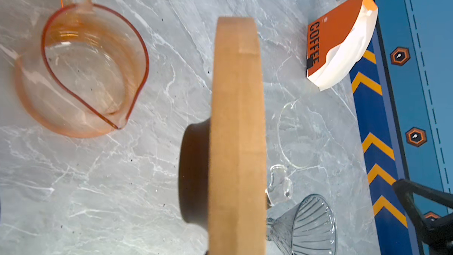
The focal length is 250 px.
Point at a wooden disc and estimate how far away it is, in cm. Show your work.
Pixel: (238, 144)
Edges: (209, 184), (266, 184)
Size in pixels = 266 - 209 = 57 px
True size ≈ 1.2 cm
Depth = focal length × true size / size in pixels = 250 × 1.2 / 57 = 5.3 cm
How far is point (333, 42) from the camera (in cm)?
49.3
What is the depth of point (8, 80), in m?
0.221
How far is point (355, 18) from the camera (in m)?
0.467
